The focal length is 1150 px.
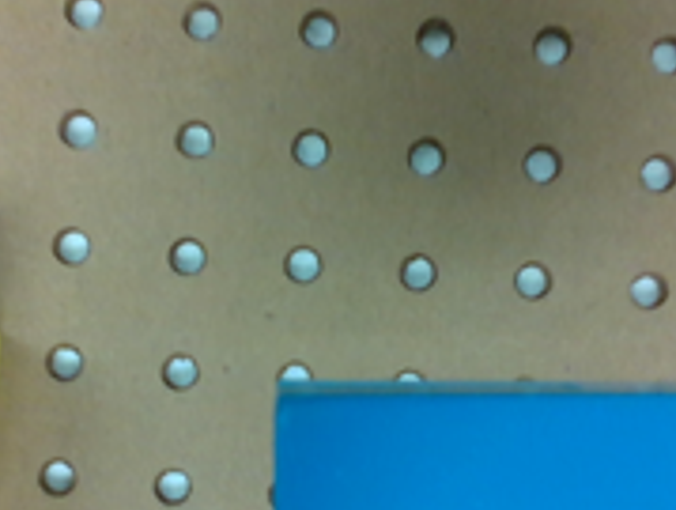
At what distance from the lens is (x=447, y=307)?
255mm

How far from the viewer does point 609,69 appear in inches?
10.18

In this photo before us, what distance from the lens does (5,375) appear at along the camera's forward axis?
0.250 m

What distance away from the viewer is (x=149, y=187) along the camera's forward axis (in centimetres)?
25.3

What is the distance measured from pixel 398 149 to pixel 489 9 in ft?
0.117

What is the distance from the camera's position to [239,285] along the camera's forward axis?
253 millimetres

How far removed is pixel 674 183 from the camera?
0.259 m

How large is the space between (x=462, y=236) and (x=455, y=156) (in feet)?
0.057

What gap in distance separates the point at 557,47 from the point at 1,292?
133 millimetres

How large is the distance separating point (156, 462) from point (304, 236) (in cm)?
5.9

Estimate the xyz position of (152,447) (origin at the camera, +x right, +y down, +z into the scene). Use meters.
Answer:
(-0.041, 0.042, 0.251)

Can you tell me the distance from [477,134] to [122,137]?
0.077 meters

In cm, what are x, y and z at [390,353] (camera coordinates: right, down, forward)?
(1.2, 2.2, 25.4)

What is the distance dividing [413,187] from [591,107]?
1.66 inches

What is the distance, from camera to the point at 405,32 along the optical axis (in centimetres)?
25.6

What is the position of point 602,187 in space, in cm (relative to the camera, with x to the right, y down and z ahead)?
(5.8, -1.5, 25.8)

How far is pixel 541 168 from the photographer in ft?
0.851

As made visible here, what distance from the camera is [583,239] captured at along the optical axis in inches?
10.12
